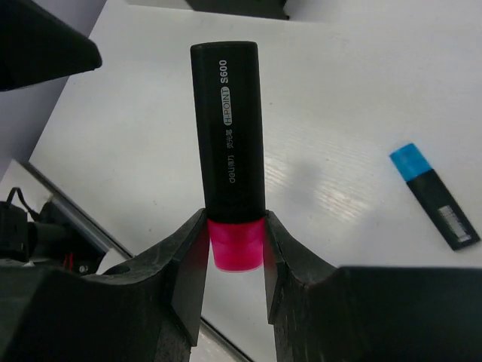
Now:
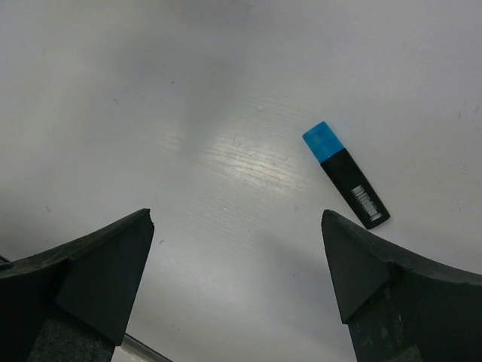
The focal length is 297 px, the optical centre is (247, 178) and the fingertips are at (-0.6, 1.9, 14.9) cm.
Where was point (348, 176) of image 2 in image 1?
[435, 196]
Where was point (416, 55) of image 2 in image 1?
out of view
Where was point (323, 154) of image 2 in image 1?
[410, 174]
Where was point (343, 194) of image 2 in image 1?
[427, 211]
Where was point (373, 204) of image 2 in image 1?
[462, 225]
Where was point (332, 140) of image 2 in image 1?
[420, 161]
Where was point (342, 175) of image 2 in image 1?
[428, 194]
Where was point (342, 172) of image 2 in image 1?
[428, 191]
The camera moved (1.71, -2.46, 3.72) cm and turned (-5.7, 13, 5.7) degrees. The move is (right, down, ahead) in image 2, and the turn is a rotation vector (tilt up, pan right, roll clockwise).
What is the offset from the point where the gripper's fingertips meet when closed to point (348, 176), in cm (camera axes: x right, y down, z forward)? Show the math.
In image 1: (435, 196)
Lens distortion: small
Without the rotation = (435, 196) rotated by (5.7, -13, -5.7) degrees = (351, 152)
Disparity in y = 152 − 176 = -24 px
Pixels from centre = 152 − 178 = -26 px
Depth = (focal length × move down − pixels from centre × move ahead) / disparity = (297 × (-2.46) − (-26) × 3.72) / (-24) = (-730.62 − (-96.72)) / (-24) = -633.9 / (-24) = 26.4 cm
Right of the camera = (x − centre x) × depth / focal length = (348 − 247) × 26.4 / 297 = 9.0 cm
Down from the camera = (y − centre y) × depth / focal length = (176 − 178) × 26.4 / 297 = -0.2 cm
From the fingertips = (right, down, depth) − fingertips = (9.0, -0.2, 26.4) − (-0.6, 1.9, 14.9) = (9.6, -2.1, 11.5) cm
Would the fingertips close on that exact spot? no
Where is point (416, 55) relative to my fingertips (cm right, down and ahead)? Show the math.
In image 1: out of view, so can't triangulate
Depth ≈ 27.0 cm
Right of the camera ≈ 15.6 cm
Down from the camera ≈ -11.4 cm
From the fingertips = (right, down, depth) − fingertips = (15.6, -11.4, 27.0) − (-0.6, 1.9, 14.9) = (16.2, -13.3, 12.1) cm
Would the fingertips close on that exact spot? no
